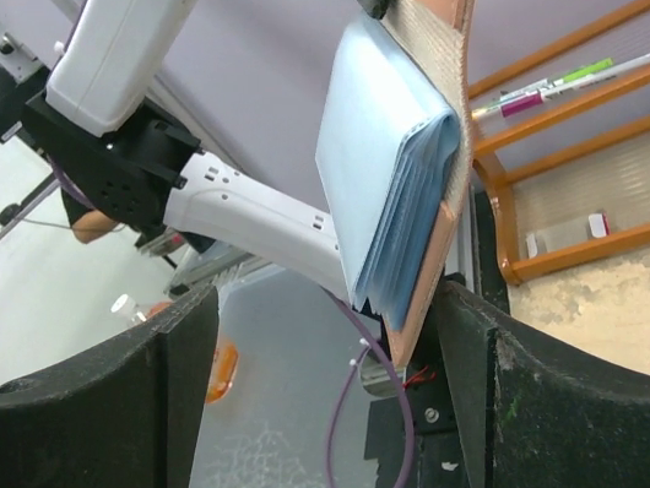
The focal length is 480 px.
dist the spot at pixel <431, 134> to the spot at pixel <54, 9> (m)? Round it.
0.95m.

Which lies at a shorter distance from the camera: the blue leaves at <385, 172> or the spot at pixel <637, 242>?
The blue leaves at <385, 172>.

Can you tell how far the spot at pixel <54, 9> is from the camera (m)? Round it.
0.82m.

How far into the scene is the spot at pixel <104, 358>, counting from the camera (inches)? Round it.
3in.

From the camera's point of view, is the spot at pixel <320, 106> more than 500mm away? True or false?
True.

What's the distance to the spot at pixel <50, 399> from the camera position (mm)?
61mm.

